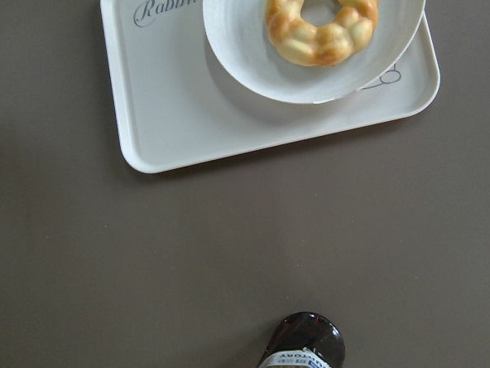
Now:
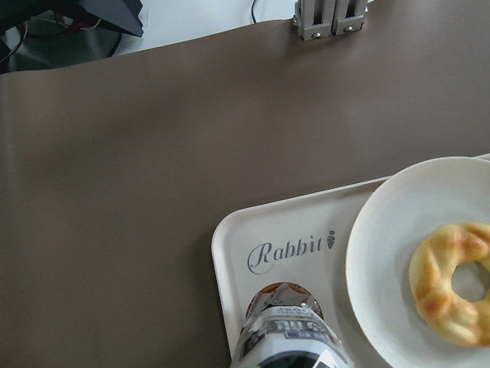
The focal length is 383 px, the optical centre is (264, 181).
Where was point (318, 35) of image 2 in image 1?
out of view
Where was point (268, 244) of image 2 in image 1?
[152, 1]
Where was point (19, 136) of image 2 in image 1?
out of view
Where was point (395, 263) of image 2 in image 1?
[258, 6]
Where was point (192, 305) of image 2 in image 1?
[88, 58]
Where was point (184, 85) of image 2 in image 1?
out of view
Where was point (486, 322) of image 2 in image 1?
[321, 35]
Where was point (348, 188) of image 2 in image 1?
out of view
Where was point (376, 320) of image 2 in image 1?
[236, 54]
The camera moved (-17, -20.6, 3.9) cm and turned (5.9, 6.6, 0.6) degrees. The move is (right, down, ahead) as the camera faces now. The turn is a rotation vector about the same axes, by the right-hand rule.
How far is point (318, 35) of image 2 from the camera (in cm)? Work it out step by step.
Same point in image 1: out of view, so can't triangulate
Depth by eye ≈ 38.8 cm
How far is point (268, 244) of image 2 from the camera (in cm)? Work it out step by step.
Same point in image 1: (152, 1)
Lens distortion: small
Without the rotation = (152, 1) rotated by (-5.9, -6.6, -0.6) degrees = (106, 42)
Shift in y = 42 - 244 = -202 px
Pixels from centre = 42 - 181 = -139 px
Depth = (focal length × move down - pixels from centre × move ahead) / shift = (383 × (-20.6) - (-139) × 3.9) / (-202) = (-7889.8 - (-542.1)) / (-202) = -7347.7 / (-202) = 36.4 cm
